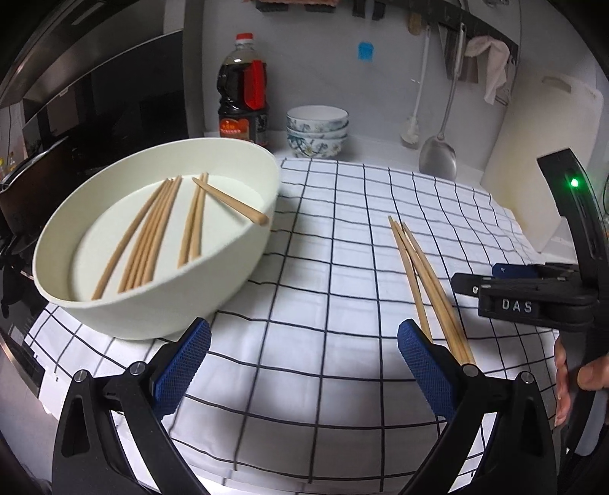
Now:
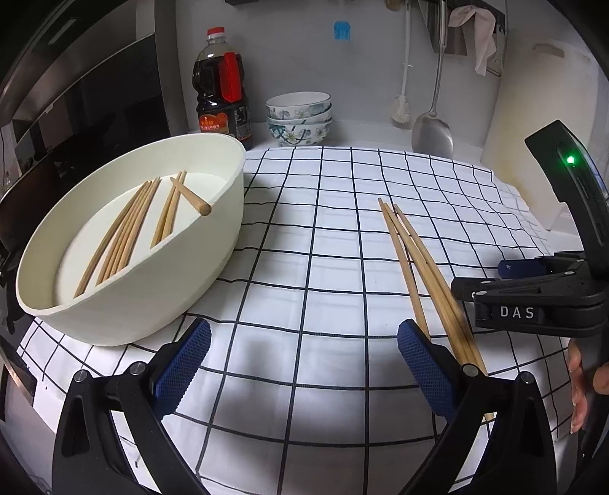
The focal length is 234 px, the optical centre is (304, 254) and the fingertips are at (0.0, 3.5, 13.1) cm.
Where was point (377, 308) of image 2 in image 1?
[388, 313]
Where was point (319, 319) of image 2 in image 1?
[341, 321]
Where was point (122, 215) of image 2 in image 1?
[144, 211]
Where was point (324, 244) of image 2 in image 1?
[342, 254]
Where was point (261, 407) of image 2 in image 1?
[292, 396]
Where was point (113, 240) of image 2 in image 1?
[138, 235]
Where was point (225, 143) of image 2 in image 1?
[255, 152]
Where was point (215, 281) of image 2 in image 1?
[246, 283]
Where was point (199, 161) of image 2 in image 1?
[224, 165]
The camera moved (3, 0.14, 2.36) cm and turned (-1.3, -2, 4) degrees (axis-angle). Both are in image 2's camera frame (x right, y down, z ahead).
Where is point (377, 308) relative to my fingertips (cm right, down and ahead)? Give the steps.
In image 1: (388, 313)
Lens distortion: too large to triangulate
Depth ≈ 17.2 cm
Right of the camera ≈ 5.6 cm
Down from the camera ≈ 4.2 cm
Offset = (right, down, depth) − fingertips = (5.6, 4.2, 17.2) − (0.0, 3.5, 13.1) = (5.6, 0.7, 4.1) cm
Between the fingers? no
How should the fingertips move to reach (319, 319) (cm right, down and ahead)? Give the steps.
In image 1: (341, 321)
Lens distortion: small
Corrected for the turn = (341, 321) rotated by (1.3, 2, -4) degrees = (354, 313)
Shift in x = 354 − 319 = 35 px
Pixels from centre = 354 − 304 = 50 px
Depth = (focal length × move right − pixels from centre × move ahead) ÷ shift = (234 × 3 − 50 × 2.36) ÷ 35 = (702 − 118) ÷ 35 = 584 ÷ 35 = 16.7 cm
Right of the camera ≈ 1.1 cm
Down from the camera ≈ 4.8 cm
Offset = (right, down, depth) − fingertips = (1.1, 4.8, 16.7) − (0.0, 3.5, 13.1) = (1.1, 1.3, 3.6) cm
Between the fingers? no
